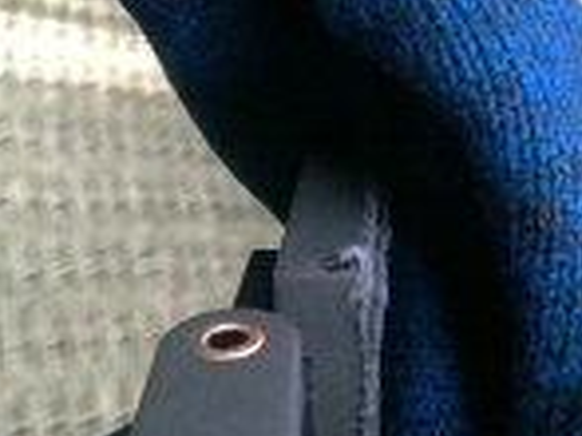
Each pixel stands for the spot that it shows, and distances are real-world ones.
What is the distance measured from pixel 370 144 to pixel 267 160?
0.020m

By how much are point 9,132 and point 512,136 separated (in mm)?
262

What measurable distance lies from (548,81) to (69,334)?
0.231 metres

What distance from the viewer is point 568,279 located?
78 mm

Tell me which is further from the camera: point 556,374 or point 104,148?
point 104,148

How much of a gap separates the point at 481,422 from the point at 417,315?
0.013 metres

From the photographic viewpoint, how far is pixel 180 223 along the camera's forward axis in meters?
0.329

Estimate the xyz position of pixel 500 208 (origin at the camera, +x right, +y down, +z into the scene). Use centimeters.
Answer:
(2.0, -0.1, 7.9)

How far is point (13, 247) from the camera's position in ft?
0.953

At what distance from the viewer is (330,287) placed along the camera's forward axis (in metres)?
0.078

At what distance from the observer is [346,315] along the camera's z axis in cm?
7.8

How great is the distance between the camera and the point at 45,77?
0.332m

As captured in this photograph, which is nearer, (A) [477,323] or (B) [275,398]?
(B) [275,398]

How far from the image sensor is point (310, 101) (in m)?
0.108

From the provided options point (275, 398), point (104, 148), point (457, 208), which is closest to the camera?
point (275, 398)

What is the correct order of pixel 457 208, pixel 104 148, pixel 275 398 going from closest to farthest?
1. pixel 275 398
2. pixel 457 208
3. pixel 104 148

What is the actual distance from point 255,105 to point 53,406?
0.615ft

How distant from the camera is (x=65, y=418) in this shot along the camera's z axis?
27.2 cm

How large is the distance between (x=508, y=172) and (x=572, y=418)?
0.94 inches

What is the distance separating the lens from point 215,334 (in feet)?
0.245

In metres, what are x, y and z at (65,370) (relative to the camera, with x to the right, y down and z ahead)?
(-0.068, 0.046, 0.279)

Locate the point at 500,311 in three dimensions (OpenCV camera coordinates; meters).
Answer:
(0.022, 0.010, 0.087)
